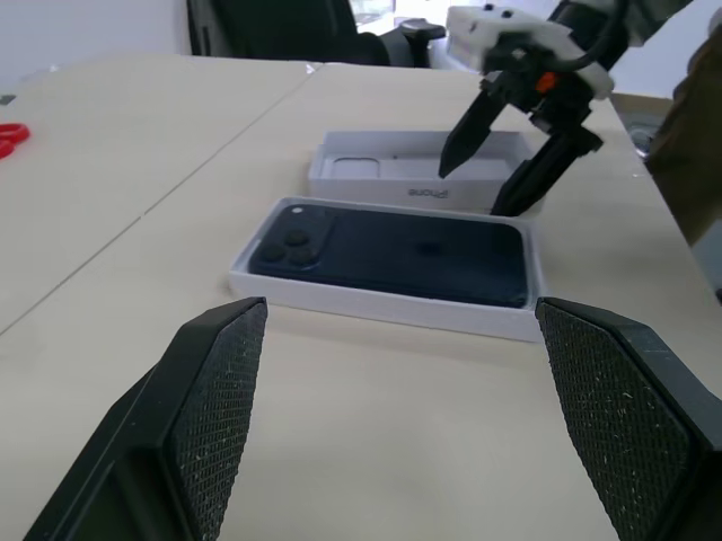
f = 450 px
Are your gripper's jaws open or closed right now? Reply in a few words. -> They are open.
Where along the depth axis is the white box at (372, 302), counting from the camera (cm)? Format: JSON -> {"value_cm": 23.7}
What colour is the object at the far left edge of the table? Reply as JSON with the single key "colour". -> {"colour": "red"}
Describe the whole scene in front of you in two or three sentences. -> A pale tabletop holds an open box with a dark phone, or a picture of one, showing its camera side, and a second open box marked 'iPhone' sits just behind it. Another gripper with black fingers reaches in from the upper right over the boxes. A black chair stands beyond the table, and part of a red-handled item is visible at the left edge.
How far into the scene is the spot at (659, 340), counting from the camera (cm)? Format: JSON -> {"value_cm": 7.2}
